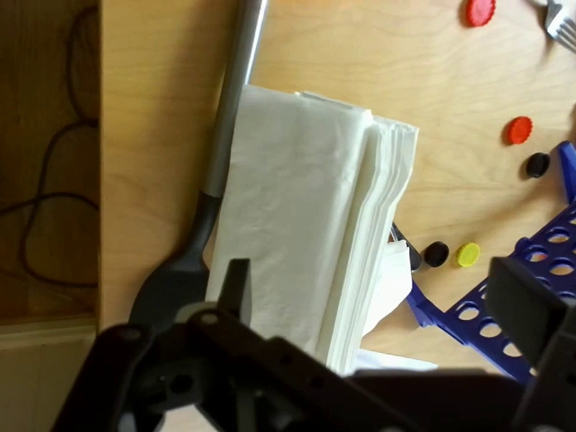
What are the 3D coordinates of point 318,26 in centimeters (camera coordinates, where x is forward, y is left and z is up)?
(37.4, -2.6, 16.0)

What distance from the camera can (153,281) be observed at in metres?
0.389

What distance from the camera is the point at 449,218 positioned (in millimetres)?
526

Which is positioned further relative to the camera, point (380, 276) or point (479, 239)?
point (479, 239)

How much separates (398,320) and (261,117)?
1.264 feet

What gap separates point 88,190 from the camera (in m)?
1.054

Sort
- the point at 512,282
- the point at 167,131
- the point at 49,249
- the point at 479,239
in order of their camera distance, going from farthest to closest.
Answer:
1. the point at 49,249
2. the point at 479,239
3. the point at 167,131
4. the point at 512,282

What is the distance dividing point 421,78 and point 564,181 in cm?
29.2

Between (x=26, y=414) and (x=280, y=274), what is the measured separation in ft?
2.986

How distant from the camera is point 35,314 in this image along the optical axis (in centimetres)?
111.2

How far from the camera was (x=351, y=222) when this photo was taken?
0.249 meters

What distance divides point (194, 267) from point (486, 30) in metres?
0.370

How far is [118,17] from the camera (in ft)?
1.022

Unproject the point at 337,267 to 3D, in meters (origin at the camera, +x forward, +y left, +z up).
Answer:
(0.260, -0.029, -0.030)

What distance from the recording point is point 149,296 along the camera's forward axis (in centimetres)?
38.9

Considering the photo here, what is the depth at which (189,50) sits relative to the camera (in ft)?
1.107

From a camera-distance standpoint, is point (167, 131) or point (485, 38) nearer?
point (167, 131)

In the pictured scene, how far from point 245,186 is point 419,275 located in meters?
0.346

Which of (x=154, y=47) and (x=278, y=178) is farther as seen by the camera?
(x=154, y=47)

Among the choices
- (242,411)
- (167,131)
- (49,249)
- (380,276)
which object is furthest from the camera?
(49,249)

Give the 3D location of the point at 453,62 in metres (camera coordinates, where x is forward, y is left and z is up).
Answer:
(0.442, -0.166, 0.154)

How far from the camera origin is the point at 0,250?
3.376ft

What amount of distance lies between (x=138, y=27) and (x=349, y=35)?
0.177 m
